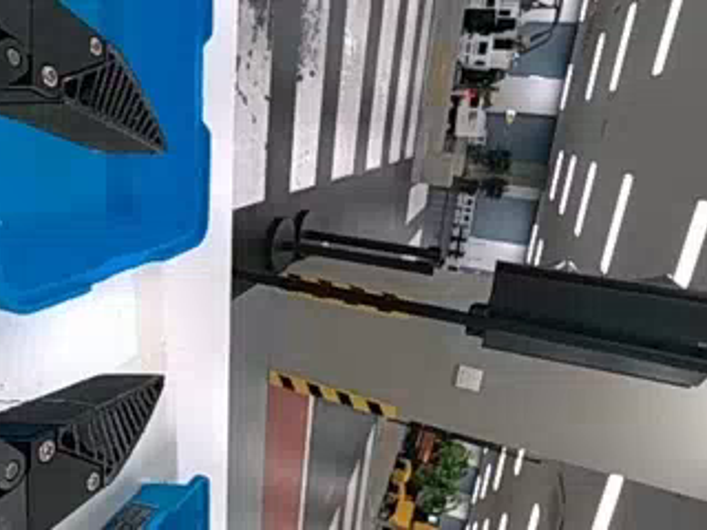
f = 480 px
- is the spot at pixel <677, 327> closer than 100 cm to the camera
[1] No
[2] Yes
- 1
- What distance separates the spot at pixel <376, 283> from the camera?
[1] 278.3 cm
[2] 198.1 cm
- 1
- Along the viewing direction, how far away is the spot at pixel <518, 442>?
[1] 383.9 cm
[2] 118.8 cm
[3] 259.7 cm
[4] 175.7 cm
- 3
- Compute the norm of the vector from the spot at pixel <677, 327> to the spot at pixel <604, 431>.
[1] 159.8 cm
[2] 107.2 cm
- 2
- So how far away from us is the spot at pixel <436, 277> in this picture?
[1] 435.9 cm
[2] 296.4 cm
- 2
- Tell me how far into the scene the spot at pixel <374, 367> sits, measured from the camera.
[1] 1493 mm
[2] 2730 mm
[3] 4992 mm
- 2
